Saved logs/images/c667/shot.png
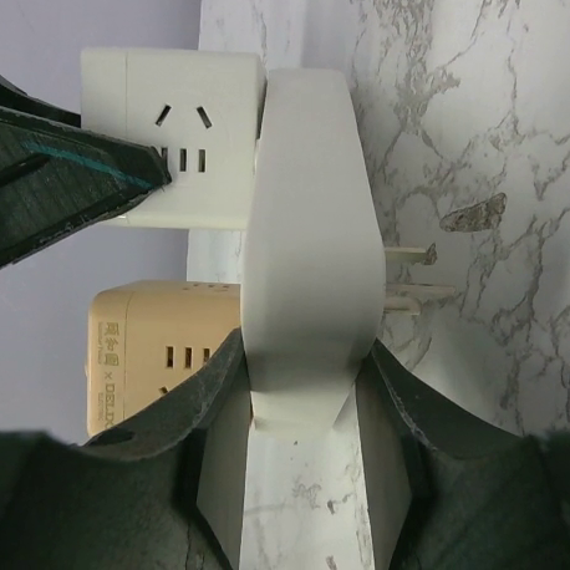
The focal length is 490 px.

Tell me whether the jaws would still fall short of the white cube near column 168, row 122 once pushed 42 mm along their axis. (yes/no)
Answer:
Yes
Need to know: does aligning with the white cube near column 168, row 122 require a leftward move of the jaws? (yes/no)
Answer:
Yes
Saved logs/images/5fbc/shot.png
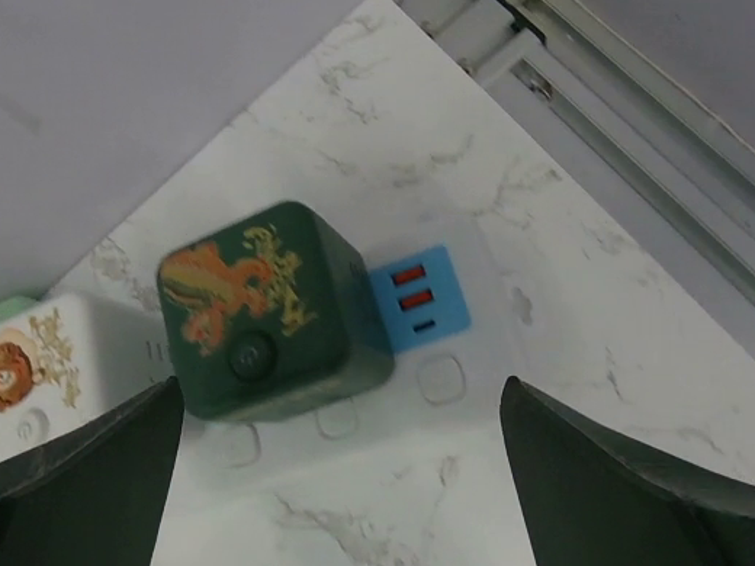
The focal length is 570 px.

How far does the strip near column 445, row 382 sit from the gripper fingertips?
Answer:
Roughly 68 mm
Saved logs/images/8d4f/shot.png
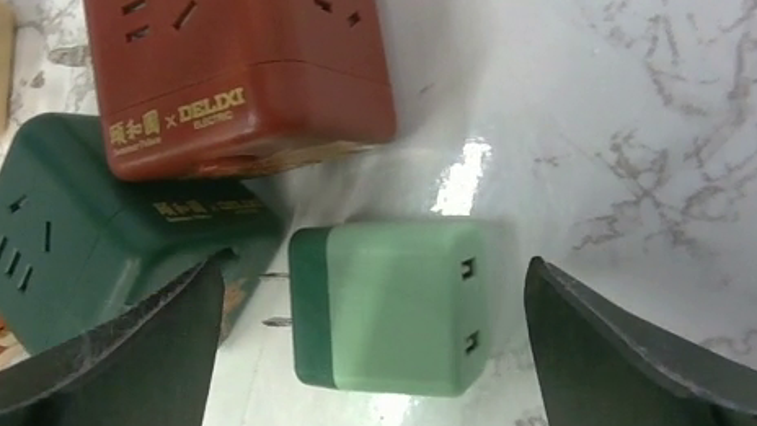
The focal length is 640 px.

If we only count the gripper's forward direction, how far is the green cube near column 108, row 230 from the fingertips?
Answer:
Roughly 9 mm
